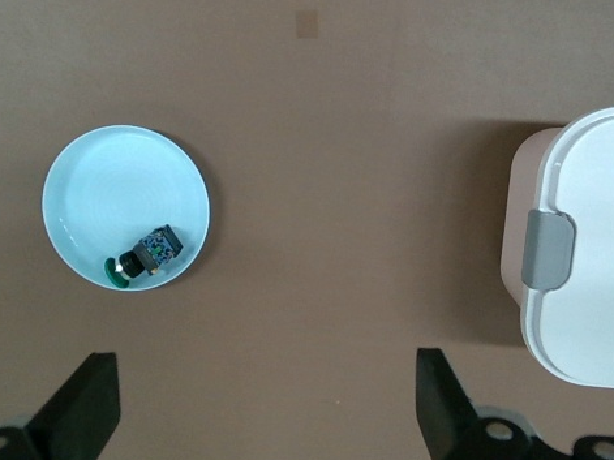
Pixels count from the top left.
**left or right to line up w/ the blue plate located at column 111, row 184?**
Left.

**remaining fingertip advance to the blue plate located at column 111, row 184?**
Approx. 15.7 in.

